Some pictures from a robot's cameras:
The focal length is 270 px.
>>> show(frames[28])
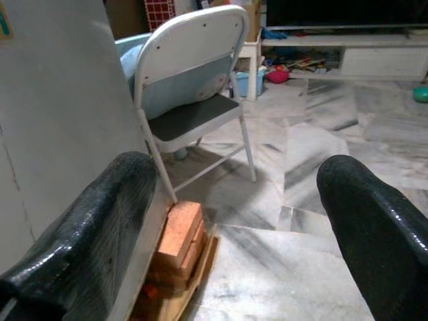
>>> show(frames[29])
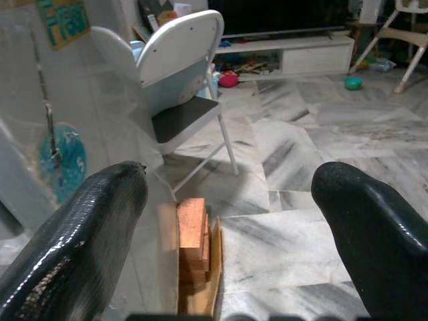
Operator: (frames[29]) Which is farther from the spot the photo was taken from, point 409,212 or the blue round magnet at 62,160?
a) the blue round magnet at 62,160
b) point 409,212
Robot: a
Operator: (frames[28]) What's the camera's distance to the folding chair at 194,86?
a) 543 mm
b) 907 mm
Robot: b
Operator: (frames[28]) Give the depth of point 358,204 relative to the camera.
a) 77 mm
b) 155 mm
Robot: a
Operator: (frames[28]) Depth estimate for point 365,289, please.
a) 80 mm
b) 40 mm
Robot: a
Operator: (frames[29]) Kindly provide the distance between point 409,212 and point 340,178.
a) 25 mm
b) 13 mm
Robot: a
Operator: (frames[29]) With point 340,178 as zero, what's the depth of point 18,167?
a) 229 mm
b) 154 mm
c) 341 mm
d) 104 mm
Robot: d
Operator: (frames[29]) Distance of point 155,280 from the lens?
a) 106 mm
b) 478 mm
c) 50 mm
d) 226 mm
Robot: b
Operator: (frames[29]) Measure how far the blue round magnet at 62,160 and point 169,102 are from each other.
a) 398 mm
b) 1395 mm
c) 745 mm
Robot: c
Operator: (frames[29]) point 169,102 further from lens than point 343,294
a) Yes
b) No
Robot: a
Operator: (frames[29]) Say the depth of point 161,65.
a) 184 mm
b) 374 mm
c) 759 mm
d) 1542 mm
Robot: c
